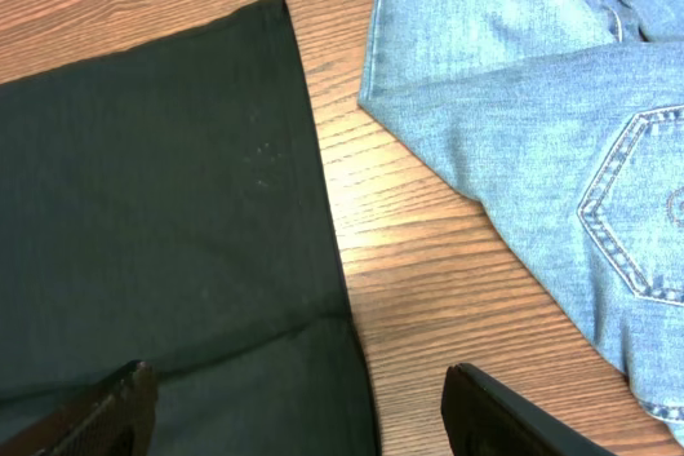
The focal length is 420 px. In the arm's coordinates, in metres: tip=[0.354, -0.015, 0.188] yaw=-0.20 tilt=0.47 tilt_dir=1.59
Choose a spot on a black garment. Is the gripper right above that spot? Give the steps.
Black garment: at (111, 228)
Going straight down, the gripper lands at: (330, 288)
Offset right in the picture ≈ -0.163 m
Offset up in the picture ≈ 0.041 m
Picture right, in the arm's axes = (cos(yaw), sin(yaw)) = (cos(-0.20), sin(-0.20)) = (0.980, -0.199)
Picture up, in the arm's axes = (-sin(yaw), cos(yaw)) = (0.199, 0.980)
Move = offset right × picture right + offset up × picture up = -0.163 × (0.980, -0.199) + 0.041 × (0.199, 0.980) = (-0.152, 0.073) m
New position = tip + move = (0.354, -0.015) + (-0.152, 0.073) = (0.202, 0.058) m
Length of the move = √((-0.152)² + 0.073²) = 0.169 m
Lined up (within 0.02 m)? 0.169 ≥ 0.02, so no
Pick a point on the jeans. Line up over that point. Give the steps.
Jeans: at (543, 96)
Going straight down, the gripper lands at: (330, 288)
Offset right in the picture ≈ 0.132 m
Offset up in the picture ≈ 0.124 m
Picture right, in the arm's axes = (cos(yaw), sin(yaw)) = (cos(-0.20), sin(-0.20)) = (0.980, -0.199)
Picture up, in the arm's axes = (-sin(yaw), cos(yaw)) = (0.199, 0.980)
Move = offset right × picture right + offset up × picture up = 0.132 × (0.980, -0.199) + 0.124 × (0.199, 0.980) = (0.154, 0.095) m
New position = tip + move = (0.354, -0.015) + (0.154, 0.095) = (0.508, 0.080) m
Length of the move = √(0.154² + 0.095²) = 0.181 m
Lined up already (within 0.02 m)? 0.181 ≥ 0.02, so no
